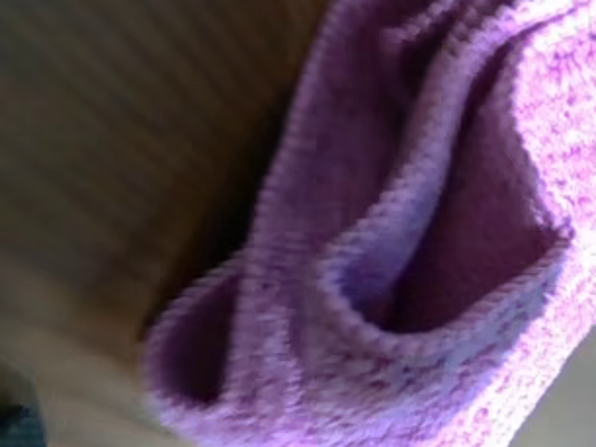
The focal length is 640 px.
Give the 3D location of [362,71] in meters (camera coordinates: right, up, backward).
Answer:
(0.012, 0.028, -0.117)

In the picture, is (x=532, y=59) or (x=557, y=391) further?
(x=557, y=391)

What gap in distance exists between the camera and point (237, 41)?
0.352 feet

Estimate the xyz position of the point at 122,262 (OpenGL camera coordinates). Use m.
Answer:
(-0.028, -0.006, -0.103)

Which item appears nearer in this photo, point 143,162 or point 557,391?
point 143,162

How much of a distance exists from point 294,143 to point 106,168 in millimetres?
32

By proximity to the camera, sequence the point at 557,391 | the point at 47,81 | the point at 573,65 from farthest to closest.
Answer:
the point at 557,391, the point at 573,65, the point at 47,81

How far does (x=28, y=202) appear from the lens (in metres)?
0.088

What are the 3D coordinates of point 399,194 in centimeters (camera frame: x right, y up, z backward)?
(1.5, 0.4, -9.2)

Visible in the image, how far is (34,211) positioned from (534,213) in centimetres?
7.4

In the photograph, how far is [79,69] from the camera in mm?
87

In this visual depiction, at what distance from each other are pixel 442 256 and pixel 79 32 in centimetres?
6.4

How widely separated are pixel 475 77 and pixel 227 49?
4.1cm

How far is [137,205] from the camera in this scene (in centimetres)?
10.2

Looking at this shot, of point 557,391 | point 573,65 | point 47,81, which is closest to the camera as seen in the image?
point 47,81

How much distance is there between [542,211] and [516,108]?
0.65 inches

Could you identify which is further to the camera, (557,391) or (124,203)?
(557,391)

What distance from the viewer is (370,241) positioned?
9.0cm

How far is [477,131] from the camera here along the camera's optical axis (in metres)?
0.099

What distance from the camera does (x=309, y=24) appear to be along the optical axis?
0.392ft

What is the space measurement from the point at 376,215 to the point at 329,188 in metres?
0.021

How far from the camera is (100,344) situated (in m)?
0.105

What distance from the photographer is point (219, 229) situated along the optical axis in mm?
118
